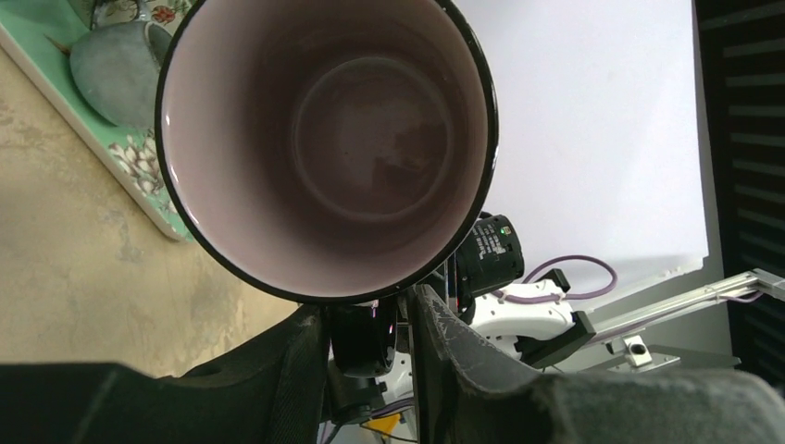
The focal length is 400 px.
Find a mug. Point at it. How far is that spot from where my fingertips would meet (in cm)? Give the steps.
Where the fingertips would meet: at (377, 293), depth: about 14.8 cm
Mug: at (328, 122), depth: about 14.9 cm
Forward = object depth - fingertip depth = 14.9 - 14.8 = 0.1 cm
Right of the fingertips: about -1.9 cm
Down from the fingertips: about -6.4 cm
Distance = sqrt(forward^2 + right^2 + down^2) = sqrt(0.1^2 + (-1.9)^2 + (-6.4)^2) = 6.7 cm
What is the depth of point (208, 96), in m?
0.109
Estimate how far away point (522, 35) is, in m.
0.736
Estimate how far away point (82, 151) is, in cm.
36.2
